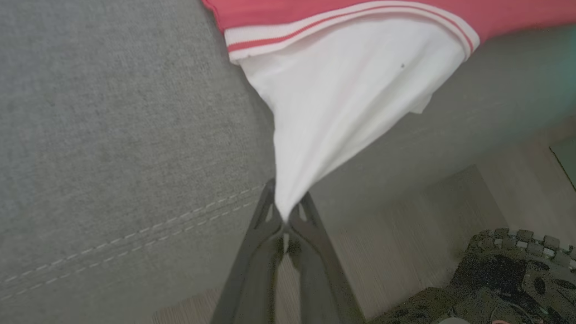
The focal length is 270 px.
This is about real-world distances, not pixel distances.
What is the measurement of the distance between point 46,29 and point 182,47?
62 millimetres

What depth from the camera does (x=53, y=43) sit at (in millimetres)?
118

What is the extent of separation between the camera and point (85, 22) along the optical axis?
123 millimetres

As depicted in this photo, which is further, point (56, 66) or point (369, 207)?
point (369, 207)

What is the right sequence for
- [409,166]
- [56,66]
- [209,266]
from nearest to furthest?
[56,66] → [209,266] → [409,166]

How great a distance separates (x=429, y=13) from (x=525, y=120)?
6.33 inches

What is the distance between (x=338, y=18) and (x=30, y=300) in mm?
198

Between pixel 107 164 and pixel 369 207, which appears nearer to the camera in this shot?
pixel 107 164

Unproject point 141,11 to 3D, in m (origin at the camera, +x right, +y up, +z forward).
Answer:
(-0.075, 0.076, 0.131)

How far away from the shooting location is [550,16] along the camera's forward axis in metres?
0.200

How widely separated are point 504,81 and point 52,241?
0.306 metres

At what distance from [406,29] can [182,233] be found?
156 millimetres

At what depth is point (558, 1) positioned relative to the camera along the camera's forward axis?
0.211 m

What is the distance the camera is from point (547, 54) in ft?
0.754

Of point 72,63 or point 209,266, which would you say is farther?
point 209,266

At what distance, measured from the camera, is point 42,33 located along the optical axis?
117 millimetres

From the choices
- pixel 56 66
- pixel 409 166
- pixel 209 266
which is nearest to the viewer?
pixel 56 66

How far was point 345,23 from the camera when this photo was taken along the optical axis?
139 millimetres

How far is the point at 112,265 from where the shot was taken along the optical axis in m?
0.129

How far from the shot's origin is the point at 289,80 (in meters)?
0.131

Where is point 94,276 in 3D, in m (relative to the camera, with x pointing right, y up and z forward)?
(-0.091, -0.054, 0.127)

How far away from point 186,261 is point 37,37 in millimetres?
131

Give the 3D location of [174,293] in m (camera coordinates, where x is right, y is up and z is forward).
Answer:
(-0.065, -0.075, 0.158)
